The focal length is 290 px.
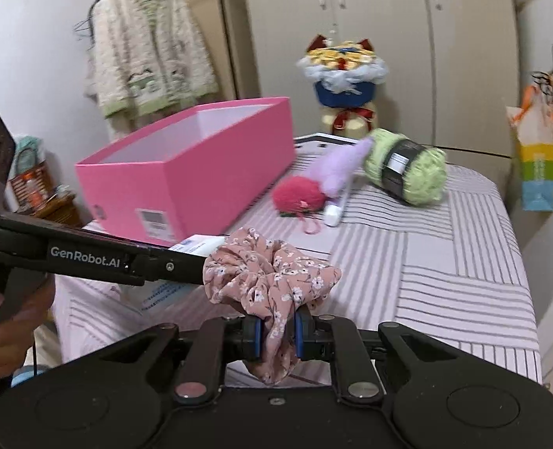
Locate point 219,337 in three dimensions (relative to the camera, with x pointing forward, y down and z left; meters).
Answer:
(0.083, 0.034, 0.017)

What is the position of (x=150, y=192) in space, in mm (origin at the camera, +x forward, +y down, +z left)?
(264, -32, 122)

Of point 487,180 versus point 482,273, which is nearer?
point 482,273

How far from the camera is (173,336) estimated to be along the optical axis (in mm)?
82

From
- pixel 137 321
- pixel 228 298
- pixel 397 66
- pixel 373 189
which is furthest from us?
pixel 397 66

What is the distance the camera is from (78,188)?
1.405 meters

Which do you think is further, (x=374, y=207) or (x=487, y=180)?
(x=487, y=180)

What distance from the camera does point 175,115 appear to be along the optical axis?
1.579 feet

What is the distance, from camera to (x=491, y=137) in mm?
847

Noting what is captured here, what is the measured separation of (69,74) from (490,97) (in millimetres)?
2006

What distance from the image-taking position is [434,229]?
0.292m

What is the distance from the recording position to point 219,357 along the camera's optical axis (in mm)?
72

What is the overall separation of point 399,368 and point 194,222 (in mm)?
252

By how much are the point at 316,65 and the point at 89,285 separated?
2.634 ft

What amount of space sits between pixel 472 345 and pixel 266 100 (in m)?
0.448

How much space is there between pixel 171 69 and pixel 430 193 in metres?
1.194

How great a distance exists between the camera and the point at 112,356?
0.219 feet

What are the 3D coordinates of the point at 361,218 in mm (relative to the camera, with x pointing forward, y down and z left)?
(324, -7, -97)

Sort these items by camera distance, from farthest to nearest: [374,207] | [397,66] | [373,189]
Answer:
[397,66] → [373,189] → [374,207]

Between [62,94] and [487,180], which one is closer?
[487,180]

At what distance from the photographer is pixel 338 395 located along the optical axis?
0.054 meters

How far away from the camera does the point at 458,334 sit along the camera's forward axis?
175 mm

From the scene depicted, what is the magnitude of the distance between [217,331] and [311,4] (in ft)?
3.851
